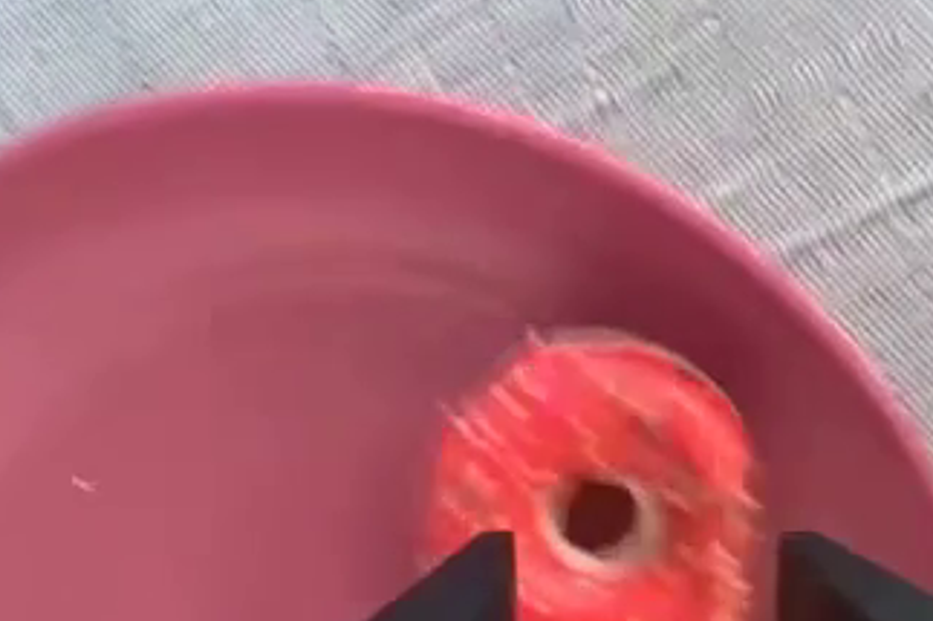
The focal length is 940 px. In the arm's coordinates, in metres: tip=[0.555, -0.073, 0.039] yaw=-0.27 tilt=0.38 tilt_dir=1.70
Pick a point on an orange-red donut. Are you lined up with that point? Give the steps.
Orange-red donut: pixel (596, 454)
Spot straight below the gripper: (673, 557)
Offset right in the image ≈ -0.011 m
Offset up in the image ≈ 0.015 m
Image right, in the arm's axes = (cos(yaw), sin(yaw)) = (cos(-0.27), sin(-0.27)) = (0.964, -0.267)
Image up, in the arm's axes = (-sin(yaw), cos(yaw)) = (0.267, 0.964)
Move = offset right × image right + offset up × image up = -0.011 × (0.964, -0.267) + 0.015 × (0.267, 0.964) = (-0.007, 0.017) m
Goal = tip + move = (0.555, -0.073) + (-0.007, 0.017) = (0.548, -0.056) m
Distance to move = √((-0.007)² + 0.017²) = 0.018 m
Lined up (within 0.02 m)? 0.018 < 0.02, so yes
